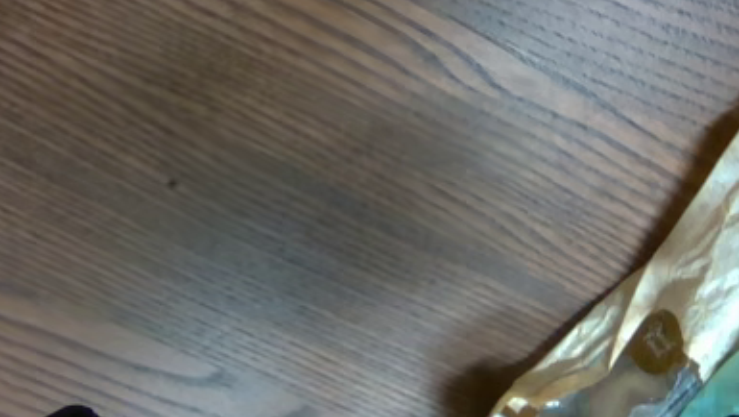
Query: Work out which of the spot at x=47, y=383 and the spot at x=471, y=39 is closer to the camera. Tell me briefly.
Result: The spot at x=471, y=39.
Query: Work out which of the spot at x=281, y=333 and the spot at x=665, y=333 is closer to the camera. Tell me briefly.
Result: The spot at x=665, y=333.
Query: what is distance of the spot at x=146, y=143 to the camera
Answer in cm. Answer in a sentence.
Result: The spot at x=146, y=143 sits about 23.5 cm away.
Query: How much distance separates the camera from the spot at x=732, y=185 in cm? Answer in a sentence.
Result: The depth is 20.8 cm.
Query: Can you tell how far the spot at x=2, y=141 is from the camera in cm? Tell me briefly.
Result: 23.7 cm, roughly.
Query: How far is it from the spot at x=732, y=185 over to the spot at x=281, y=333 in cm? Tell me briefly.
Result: Looks like 17.7 cm.
